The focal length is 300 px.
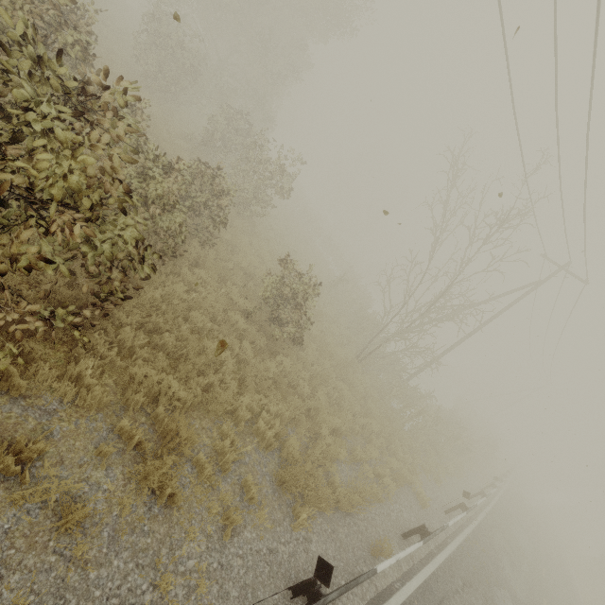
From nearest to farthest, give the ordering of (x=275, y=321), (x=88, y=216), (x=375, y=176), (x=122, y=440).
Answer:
1. (x=88, y=216)
2. (x=122, y=440)
3. (x=275, y=321)
4. (x=375, y=176)

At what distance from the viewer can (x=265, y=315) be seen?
9680mm

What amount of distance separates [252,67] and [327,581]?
26662 mm

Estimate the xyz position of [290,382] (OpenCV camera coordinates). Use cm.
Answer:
(-35, 240, 908)

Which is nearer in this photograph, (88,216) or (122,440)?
(88,216)

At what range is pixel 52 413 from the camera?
3.80m

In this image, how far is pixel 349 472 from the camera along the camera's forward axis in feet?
27.3

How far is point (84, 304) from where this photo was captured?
14.6 feet

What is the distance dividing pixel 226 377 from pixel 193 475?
7.60ft

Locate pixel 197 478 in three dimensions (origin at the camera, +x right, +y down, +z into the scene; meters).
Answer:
(-1.64, 2.75, 4.72)

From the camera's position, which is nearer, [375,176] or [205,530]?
[205,530]

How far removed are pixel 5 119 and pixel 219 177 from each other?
17.7ft

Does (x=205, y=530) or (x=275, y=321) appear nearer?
(x=205, y=530)

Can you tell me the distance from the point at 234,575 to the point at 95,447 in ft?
8.62

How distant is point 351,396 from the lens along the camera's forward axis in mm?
11812

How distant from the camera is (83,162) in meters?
2.87

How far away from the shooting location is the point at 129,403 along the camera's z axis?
183 inches

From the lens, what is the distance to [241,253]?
40.3 feet

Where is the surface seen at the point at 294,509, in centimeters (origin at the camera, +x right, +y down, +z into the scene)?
(-15, 396, 577)

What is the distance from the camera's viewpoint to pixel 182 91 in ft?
61.2

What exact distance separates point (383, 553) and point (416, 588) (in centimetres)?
156

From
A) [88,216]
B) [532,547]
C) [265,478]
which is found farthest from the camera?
[532,547]
